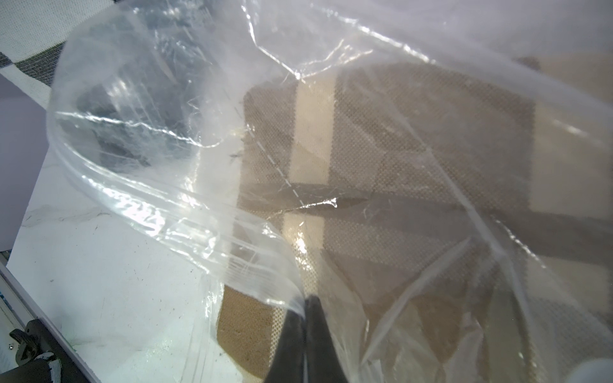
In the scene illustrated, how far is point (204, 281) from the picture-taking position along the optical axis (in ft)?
0.909

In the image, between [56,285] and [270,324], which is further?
[56,285]

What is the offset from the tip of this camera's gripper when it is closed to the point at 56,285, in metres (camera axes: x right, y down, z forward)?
(-0.431, 0.104, 0.278)

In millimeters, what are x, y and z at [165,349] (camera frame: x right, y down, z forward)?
(-182, 197, 284)

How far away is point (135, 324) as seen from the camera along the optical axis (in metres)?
0.306

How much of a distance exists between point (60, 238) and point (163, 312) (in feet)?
0.904

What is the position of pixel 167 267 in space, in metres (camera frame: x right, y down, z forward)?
(-0.189, 0.102, 0.300)

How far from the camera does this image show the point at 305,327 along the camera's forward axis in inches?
4.55

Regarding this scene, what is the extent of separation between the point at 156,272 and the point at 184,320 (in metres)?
0.077

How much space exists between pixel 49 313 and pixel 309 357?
53.8 centimetres

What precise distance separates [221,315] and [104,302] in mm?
277

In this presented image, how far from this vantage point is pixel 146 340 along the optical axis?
0.972 feet

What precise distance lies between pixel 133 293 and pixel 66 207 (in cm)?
23.0

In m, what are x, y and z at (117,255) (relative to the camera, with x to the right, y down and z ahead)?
(-0.290, 0.095, 0.334)

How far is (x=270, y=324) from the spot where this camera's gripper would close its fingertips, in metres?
0.100

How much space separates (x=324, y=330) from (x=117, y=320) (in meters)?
0.376

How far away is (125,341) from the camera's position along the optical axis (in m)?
0.308

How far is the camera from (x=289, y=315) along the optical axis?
12.0cm

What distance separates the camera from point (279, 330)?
172mm

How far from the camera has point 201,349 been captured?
0.877 feet

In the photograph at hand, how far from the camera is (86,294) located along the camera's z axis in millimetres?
346
